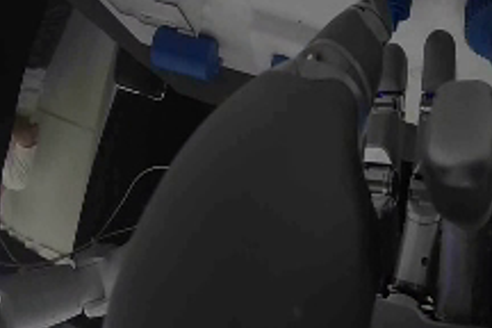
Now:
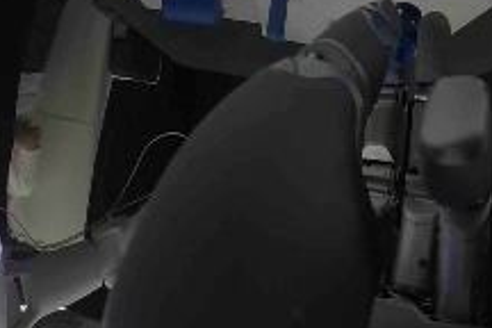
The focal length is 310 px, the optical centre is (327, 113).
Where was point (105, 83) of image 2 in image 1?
[109, 91]
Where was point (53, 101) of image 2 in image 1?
[55, 99]
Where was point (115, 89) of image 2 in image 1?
[118, 100]
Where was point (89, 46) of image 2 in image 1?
[96, 52]
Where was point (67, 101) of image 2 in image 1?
[68, 104]
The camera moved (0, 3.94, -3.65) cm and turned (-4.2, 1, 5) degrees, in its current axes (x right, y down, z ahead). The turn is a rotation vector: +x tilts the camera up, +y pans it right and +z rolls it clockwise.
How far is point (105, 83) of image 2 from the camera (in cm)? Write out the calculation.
Same point in image 1: (109, 91)
Lens distortion: too large to triangulate
Estimated depth ≈ 147.3 cm
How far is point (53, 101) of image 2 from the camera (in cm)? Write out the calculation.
Same point in image 1: (55, 99)
Lens distortion: too large to triangulate
Estimated depth ≈ 130.8 cm
